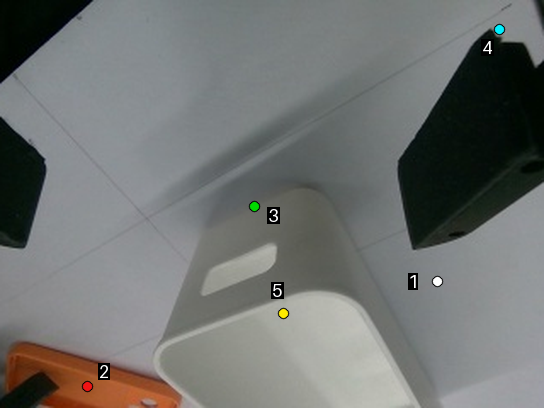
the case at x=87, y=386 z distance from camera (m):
0.329
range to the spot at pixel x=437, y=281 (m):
0.260
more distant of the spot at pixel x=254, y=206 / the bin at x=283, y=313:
bin at x=283, y=313
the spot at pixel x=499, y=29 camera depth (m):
0.177
